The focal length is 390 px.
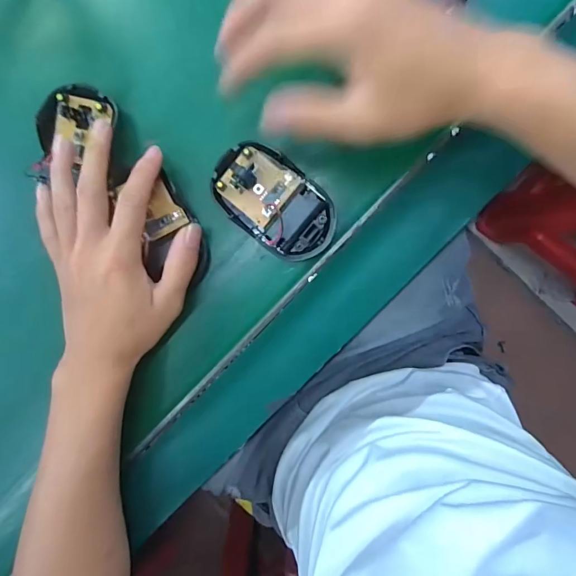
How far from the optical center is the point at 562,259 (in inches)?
33.81

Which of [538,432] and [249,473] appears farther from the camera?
[538,432]

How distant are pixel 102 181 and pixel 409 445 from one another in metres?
0.323

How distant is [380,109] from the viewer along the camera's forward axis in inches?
8.08

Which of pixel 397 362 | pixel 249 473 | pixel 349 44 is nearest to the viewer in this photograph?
pixel 349 44

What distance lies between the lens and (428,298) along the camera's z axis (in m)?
0.464

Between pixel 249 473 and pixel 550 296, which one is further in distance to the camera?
pixel 550 296

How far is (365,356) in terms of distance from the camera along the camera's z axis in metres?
0.458

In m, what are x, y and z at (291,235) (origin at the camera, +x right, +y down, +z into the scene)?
(0.002, -0.038, 0.282)

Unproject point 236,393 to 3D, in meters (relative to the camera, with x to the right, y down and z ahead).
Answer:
(-0.040, 0.081, 0.300)

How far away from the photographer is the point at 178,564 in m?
1.049

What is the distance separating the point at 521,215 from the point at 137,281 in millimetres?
983

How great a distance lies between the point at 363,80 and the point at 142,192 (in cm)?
15.9

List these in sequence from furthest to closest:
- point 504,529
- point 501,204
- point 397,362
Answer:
point 501,204 > point 397,362 > point 504,529

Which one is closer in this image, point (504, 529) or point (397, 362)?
point (504, 529)

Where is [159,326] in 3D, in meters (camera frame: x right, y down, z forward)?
(-0.092, 0.027, 0.278)

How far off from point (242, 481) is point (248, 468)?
2.4 centimetres

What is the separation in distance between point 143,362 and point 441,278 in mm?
341

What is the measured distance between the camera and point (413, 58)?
0.192 metres

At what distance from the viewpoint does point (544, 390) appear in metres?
0.996

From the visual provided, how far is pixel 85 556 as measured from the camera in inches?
11.00

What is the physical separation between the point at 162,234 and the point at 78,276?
6.4 cm

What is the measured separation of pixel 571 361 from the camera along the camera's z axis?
1000 millimetres
